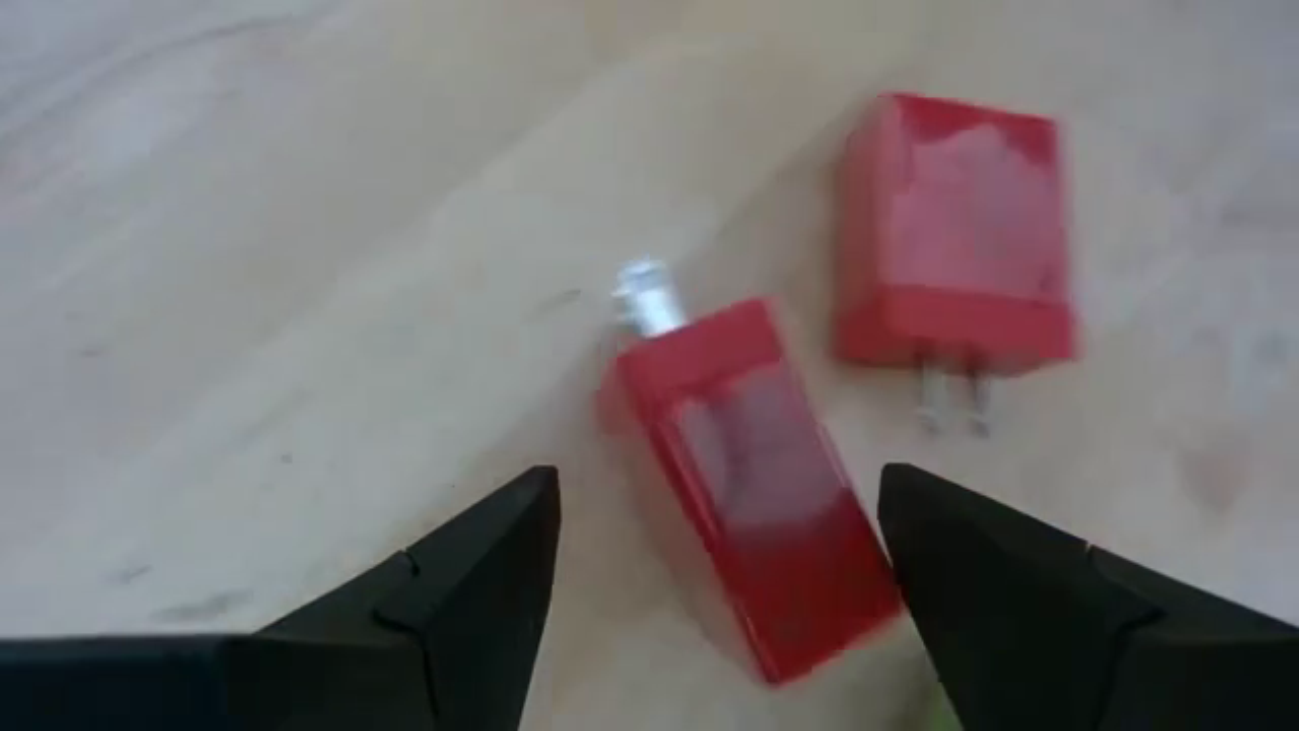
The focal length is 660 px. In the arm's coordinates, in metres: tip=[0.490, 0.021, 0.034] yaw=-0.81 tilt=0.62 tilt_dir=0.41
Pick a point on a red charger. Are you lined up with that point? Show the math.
Red charger: pixel (796, 537)
Going straight down, the gripper lands at: (715, 486)
Error right in the picture ~ 0.010 m
Error up in the picture ~ -0.008 m
Picture right, in the arm's axes = (cos(yaw), sin(yaw)) = (cos(-0.81), sin(-0.81)) = (0.689, -0.724)
Picture up, in the arm's axes = (-sin(yaw), cos(yaw)) = (0.724, 0.689)
Move = error right * picture right + error up * picture up = 0.010 * (0.689, -0.724) + (-0.008) * (0.724, 0.689) = (0.001, -0.013) m
New position = tip + move = (0.490, 0.021) + (0.001, -0.013) = (0.491, 0.008) m
Length of the move = sqrt(0.001**2 + (-0.013)**2) = 0.013 m
Lined up (within 0.02 m)? 0.013 < 0.02, so yes
